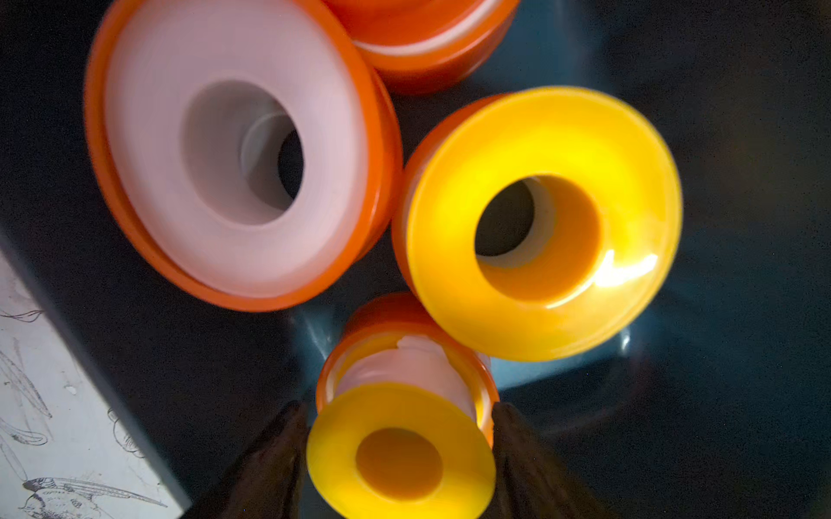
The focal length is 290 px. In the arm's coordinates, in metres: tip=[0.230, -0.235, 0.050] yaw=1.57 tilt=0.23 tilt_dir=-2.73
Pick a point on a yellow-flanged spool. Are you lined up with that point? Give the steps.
Yellow-flanged spool: at (400, 454)
Where the gripper would land: (402, 419)
Offset right in the picture ≈ 0.000 m
Offset up in the picture ≈ -0.007 m
Picture right, in the arm's axes = (cos(yaw), sin(yaw)) = (cos(1.57), sin(1.57)) = (0.001, 1.000)
Picture up, in the arm's axes = (-sin(yaw), cos(yaw)) = (-1.000, 0.001)
Move = offset right * picture right + offset up * picture up = 0.000 * (0.001, 1.000) + (-0.007) * (-1.000, 0.001) = (0.007, 0.000) m
Goal = tip + move = (0.230, -0.235) + (0.007, 0.000) = (0.237, -0.235) m
Length of the move = sqrt(0.007^2 + 0.000^2) = 0.007 m
Lined up (within 0.02 m)? 0.007 < 0.02, so yes
